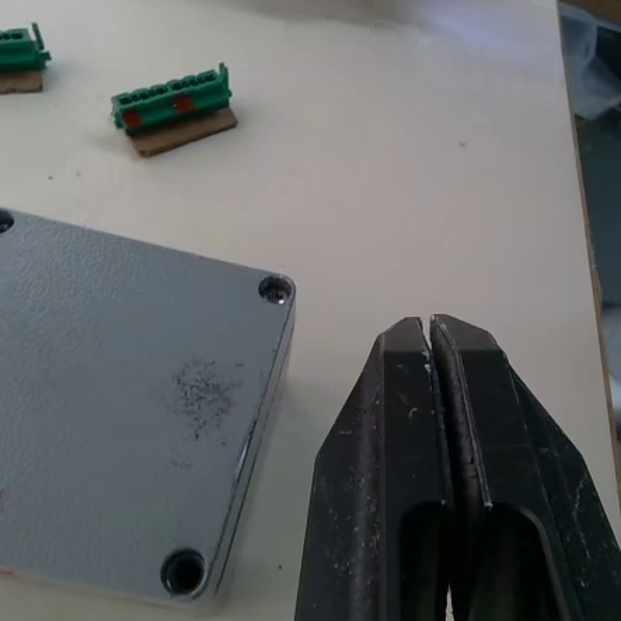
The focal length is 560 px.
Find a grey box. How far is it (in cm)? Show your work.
Location: (104, 369)
Endpoints: (45, 579), (126, 240)
Size in pixels = √((126 − 45)² + (579 − 240)²) = 349 px
Real size ≈ 7.3 cm
Distance = focal length × real size ÷ size in pixels = 560 × 7.3 ÷ 349 = 11.7 cm
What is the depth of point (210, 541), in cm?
10.4
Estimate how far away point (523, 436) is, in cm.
6.5
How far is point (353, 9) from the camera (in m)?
0.302
